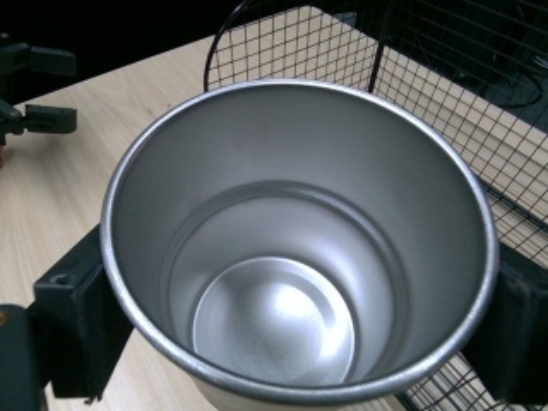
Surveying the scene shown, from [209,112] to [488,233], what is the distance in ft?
0.20

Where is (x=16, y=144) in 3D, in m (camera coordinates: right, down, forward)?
(-0.294, -0.069, 0.401)

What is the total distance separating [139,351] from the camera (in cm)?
26.3

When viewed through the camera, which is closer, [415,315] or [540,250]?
[415,315]

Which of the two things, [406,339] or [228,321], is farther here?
[228,321]

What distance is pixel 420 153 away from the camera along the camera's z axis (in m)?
0.08

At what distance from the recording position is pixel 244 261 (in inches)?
5.19

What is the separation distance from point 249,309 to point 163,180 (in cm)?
5.7

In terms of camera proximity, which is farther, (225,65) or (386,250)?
(225,65)

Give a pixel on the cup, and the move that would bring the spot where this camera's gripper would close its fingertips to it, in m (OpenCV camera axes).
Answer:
(295, 249), offset (0.007, 0.009, 0.017)

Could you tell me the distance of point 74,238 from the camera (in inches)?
12.78

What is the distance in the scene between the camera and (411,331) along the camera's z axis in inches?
3.23

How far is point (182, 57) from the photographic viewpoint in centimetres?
52.2

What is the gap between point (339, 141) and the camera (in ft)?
0.31

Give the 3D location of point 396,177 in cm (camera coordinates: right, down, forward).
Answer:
(2.8, -0.7, 8.9)

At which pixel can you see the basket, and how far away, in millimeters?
(535,146), 406 millimeters

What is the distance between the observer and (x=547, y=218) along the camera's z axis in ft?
1.14

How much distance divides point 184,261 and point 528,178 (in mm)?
388

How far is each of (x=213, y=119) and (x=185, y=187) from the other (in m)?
0.02
